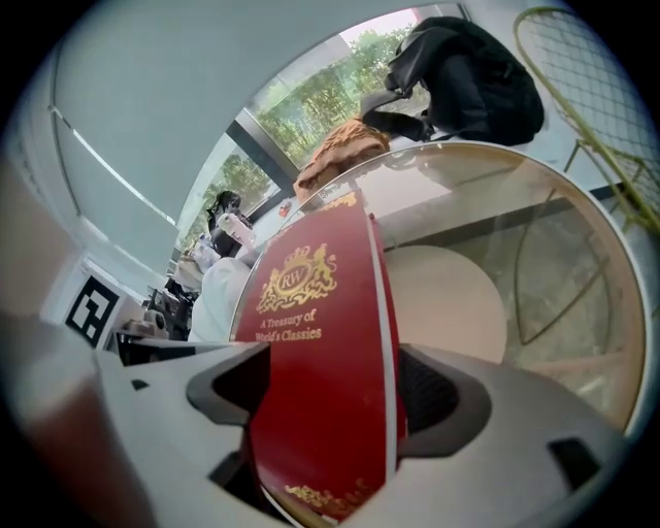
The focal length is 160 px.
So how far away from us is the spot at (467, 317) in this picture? About 262 millimetres from the camera.
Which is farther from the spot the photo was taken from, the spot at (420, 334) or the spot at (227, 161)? the spot at (227, 161)
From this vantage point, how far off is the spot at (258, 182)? Looks like 810 millimetres.
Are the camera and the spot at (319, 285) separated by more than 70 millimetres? yes
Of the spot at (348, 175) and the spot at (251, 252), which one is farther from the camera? The spot at (251, 252) is more distant.
